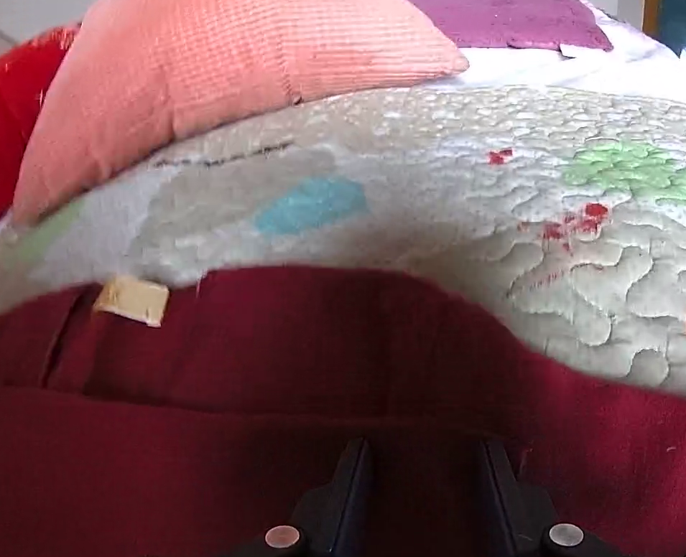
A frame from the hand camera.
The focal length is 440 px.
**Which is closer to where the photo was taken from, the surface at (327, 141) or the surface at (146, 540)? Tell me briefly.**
Should be the surface at (146, 540).

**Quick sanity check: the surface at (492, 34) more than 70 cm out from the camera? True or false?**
False

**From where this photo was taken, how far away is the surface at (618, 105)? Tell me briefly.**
27.2 cm or so.

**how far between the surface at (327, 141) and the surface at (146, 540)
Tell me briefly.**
Somewhere around 25.2 cm.

